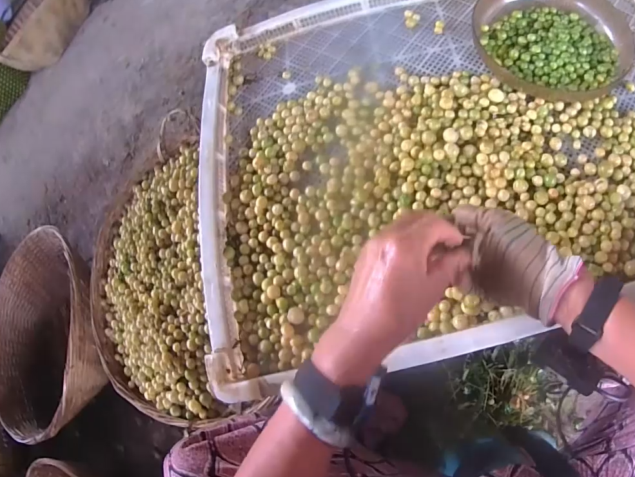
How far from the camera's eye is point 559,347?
0.915ft

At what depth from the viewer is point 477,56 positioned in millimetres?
522

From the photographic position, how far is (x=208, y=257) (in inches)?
20.60

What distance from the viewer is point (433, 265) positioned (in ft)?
1.010

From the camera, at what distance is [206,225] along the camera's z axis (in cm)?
53.9

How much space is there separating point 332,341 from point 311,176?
30.5 centimetres

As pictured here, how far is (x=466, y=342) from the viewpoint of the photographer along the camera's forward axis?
0.385 meters

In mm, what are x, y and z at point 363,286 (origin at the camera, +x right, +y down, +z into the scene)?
(34, 36, 298)

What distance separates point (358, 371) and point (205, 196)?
1.217ft

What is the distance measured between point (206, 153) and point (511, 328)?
1.578 ft

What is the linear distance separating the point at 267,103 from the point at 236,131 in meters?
0.065

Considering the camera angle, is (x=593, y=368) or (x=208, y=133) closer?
(x=593, y=368)

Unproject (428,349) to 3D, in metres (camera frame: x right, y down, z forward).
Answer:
(0.114, 0.118, 0.393)

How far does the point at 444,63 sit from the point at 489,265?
0.354 meters

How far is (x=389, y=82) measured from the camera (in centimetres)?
54.3

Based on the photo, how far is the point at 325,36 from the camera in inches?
24.64

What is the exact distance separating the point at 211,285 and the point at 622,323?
471 mm

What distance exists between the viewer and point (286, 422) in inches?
10.80

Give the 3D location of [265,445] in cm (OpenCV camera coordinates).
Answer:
(-5.1, 15.2, 27.3)
